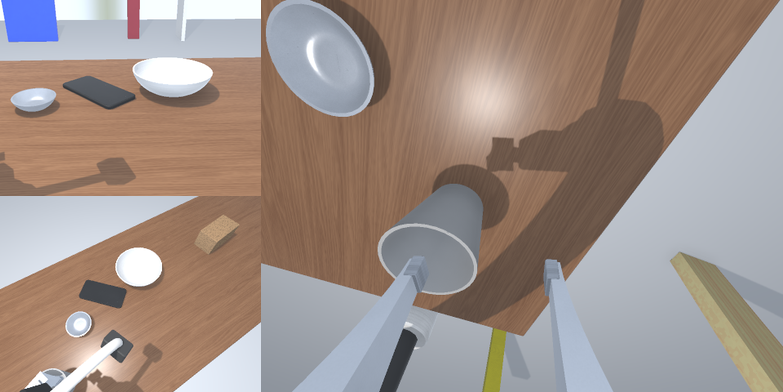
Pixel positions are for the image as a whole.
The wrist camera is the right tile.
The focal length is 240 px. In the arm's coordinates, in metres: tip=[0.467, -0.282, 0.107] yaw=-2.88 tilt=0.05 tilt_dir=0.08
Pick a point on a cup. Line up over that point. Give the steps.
Cup: at (437, 247)
Going straight down, the gripper lands at: (507, 178)
Error right in the picture ≈ -0.073 m
Error up in the picture ≈ -0.067 m
Picture right, in the arm's axes = (cos(yaw), sin(yaw)) = (cos(-2.88), sin(-2.88)) = (-0.966, -0.259)
Picture up, in the arm's axes = (-sin(yaw), cos(yaw)) = (0.259, -0.966)
Move = error right × picture right + error up × picture up = -0.073 × (-0.966, -0.259) + (-0.067) × (0.259, -0.966) = (0.053, 0.084) m
Goal = tip + move = (0.467, -0.282) + (0.053, 0.084) = (0.520, -0.198) m
Distance to move = √(0.053² + 0.084²) = 0.099 m
Lined up to begin with (within 0.02 m)? 0.099 ≥ 0.02, so no
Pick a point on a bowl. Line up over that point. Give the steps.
Bowl: at (320, 57)
Going straight down, the gripper lands at: (507, 178)
Error right in the picture ≈ -0.158 m
Error up in the picture ≈ 0.110 m
Picture right, in the arm's axes = (cos(yaw), sin(yaw)) = (cos(-2.88), sin(-2.88)) = (-0.966, -0.259)
Picture up, in the arm's axes = (-sin(yaw), cos(yaw)) = (0.259, -0.966)
Move = error right × picture right + error up × picture up = -0.158 × (-0.966, -0.259) + 0.110 × (0.259, -0.966) = (0.181, -0.065) m
Goal = tip + move = (0.467, -0.282) + (0.181, -0.065) = (0.648, -0.347) m
Distance to move = √(0.181² + (-0.065)²) = 0.192 m
Lined up to begin with (within 0.02 m)? 0.192 ≥ 0.02, so no
